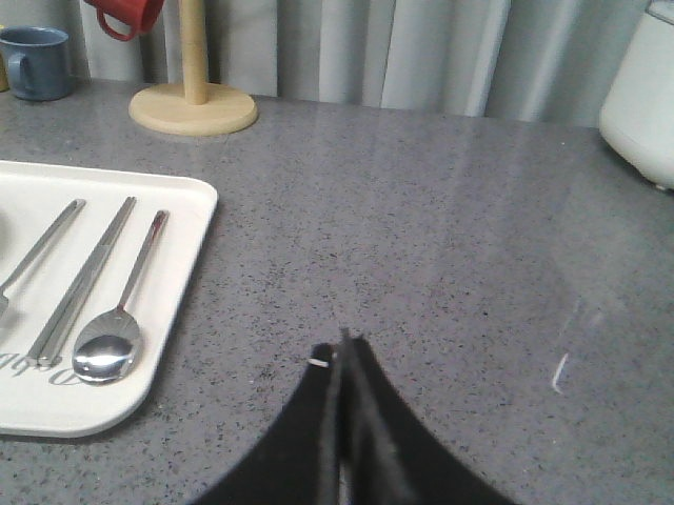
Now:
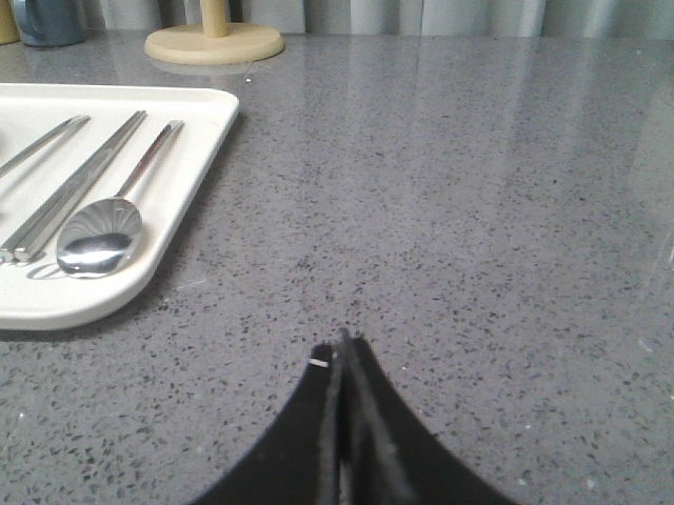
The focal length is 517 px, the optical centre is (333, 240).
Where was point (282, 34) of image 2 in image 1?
[257, 98]
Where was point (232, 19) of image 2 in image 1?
[210, 79]
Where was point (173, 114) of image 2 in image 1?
[159, 202]
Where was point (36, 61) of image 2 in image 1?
[28, 120]
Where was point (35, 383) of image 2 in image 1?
[65, 482]
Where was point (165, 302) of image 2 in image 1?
[159, 409]
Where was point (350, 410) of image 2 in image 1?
on the gripper
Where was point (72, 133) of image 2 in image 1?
[71, 220]
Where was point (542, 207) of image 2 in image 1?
[454, 321]
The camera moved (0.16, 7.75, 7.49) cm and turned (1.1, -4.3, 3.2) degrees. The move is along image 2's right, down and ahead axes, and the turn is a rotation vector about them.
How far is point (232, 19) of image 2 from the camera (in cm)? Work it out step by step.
Match in image 1: (210, 79)
Lens distortion: small
Without the rotation = (210, 79) rotated by (-1.1, 4.3, -3.2) degrees = (243, 98)
Shift in y = 98 - 19 = 79 px
Pixels from centre = 98 - 240 = -142 px
Depth = (focal length * move down - pixels from centre * move ahead) / shift = (517 * 7.75 - (-142) * 7.49) / 79 = (4006.75 - (-1063.58)) / 79 = 5070.33 / 79 = 64.2 cm
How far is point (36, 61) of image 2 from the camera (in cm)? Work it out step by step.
Match in image 1: (28, 120)
Lens distortion: small
Without the rotation = (28, 120) rotated by (-1.1, 4.3, -3.2) degrees = (74, 150)
Shift in y = 150 - 61 = 89 px
Pixels from centre = 150 - 240 = -90 px
Depth = (focal length * move down - pixels from centre * move ahead) / shift = (517 * 7.75 - (-90) * 7.49) / 89 = (4006.75 - (-674.1)) / 89 = 4680.85 / 89 = 52.6 cm
